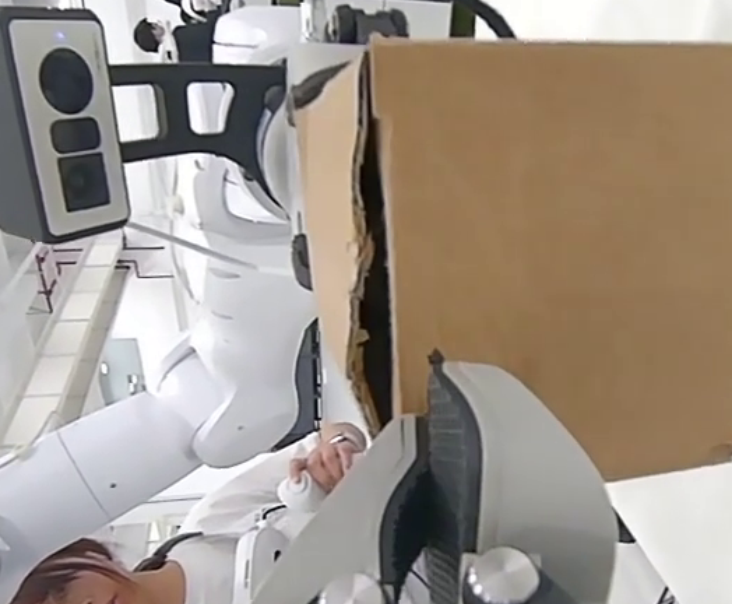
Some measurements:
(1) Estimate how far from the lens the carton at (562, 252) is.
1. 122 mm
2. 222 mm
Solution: 1
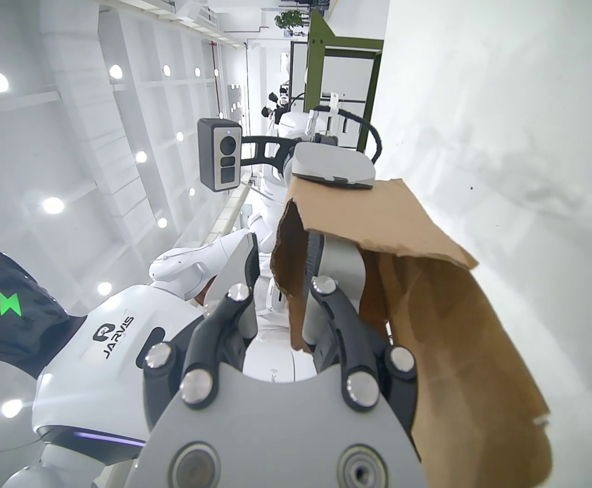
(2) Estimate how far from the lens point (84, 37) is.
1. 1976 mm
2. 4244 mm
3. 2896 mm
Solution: 3
